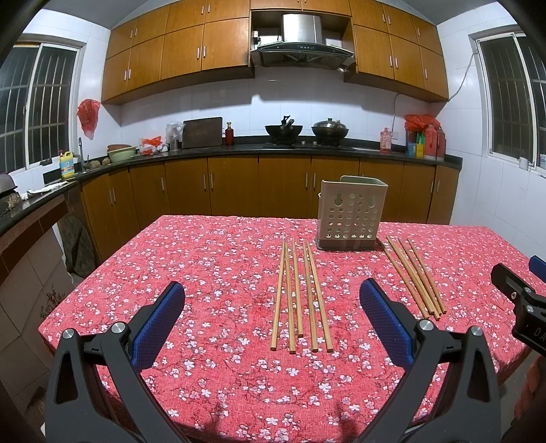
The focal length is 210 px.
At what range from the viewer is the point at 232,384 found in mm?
165

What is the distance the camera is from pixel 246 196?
5.145ft

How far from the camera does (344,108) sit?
179.4cm

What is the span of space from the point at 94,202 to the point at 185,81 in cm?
135.5

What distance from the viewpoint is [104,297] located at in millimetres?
251

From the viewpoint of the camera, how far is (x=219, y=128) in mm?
1866

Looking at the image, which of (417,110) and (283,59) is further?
(417,110)

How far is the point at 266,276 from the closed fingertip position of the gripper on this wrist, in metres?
0.221

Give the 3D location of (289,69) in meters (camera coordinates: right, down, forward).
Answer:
(0.164, -1.486, 1.670)

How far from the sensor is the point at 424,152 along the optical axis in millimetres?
1644

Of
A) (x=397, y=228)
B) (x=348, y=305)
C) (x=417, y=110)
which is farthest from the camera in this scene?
(x=417, y=110)

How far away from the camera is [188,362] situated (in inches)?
7.20

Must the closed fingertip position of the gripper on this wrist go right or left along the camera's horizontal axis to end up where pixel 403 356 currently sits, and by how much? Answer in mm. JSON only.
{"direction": "right", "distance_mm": 51}

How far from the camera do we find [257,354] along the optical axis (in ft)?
0.667

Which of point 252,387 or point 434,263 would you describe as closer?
point 252,387

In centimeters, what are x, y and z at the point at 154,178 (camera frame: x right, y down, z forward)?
(-97.3, -35.6, 151.2)

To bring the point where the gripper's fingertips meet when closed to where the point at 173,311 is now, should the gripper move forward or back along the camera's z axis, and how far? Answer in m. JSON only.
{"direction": "back", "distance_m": 0.036}

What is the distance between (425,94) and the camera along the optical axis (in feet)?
4.726

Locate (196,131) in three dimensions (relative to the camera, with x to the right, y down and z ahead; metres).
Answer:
(-0.749, -0.891, 1.856)

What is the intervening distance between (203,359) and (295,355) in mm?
104

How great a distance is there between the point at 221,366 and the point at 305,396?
3.76 inches

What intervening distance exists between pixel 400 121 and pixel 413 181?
0.835 metres

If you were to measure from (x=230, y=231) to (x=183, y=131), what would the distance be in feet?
5.956

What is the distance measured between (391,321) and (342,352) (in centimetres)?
17.0

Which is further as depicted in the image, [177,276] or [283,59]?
[283,59]

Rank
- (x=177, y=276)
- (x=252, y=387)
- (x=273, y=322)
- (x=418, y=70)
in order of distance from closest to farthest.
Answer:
(x=252, y=387)
(x=273, y=322)
(x=177, y=276)
(x=418, y=70)

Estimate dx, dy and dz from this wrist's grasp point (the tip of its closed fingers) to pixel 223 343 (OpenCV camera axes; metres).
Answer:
(-0.058, 0.110, 0.084)
